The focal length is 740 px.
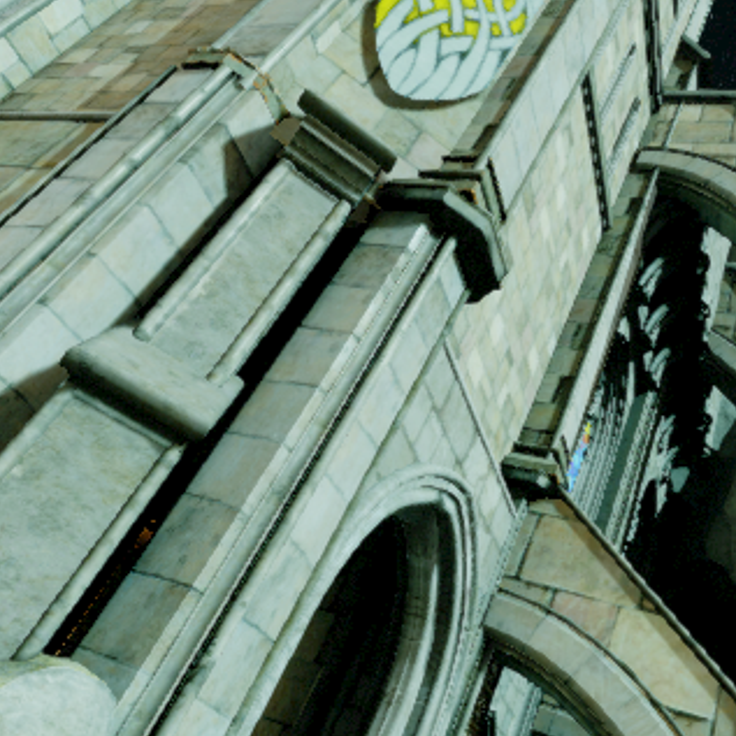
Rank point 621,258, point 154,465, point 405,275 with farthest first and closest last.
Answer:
point 621,258 → point 405,275 → point 154,465

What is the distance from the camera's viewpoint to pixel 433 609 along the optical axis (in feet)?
24.9

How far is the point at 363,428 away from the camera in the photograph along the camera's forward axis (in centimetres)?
531

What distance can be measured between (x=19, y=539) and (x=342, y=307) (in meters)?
2.54

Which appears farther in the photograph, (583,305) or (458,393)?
(583,305)

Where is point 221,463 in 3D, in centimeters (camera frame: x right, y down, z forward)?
(-88, 61, 499)

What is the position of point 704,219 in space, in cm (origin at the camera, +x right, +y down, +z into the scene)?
(572, -253, 1181)

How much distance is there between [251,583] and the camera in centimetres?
450

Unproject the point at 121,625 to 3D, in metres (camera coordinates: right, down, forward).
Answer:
(-1.30, 1.42, 4.42)

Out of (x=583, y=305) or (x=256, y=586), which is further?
(x=583, y=305)

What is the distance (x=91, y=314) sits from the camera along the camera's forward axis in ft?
16.8

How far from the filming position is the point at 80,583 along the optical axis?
13.2 ft

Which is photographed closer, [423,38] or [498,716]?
[423,38]

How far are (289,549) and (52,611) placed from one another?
133 centimetres

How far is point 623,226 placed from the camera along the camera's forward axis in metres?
11.6

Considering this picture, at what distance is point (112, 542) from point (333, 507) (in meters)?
1.45

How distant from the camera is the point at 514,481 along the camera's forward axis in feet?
29.3

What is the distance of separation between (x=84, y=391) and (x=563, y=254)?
7.38 metres

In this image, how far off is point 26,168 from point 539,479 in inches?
234

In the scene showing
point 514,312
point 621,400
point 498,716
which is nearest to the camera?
point 514,312

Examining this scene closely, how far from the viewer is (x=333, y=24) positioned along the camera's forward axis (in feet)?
22.4

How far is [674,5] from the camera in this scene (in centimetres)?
1380

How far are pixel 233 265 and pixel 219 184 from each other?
33.4 inches
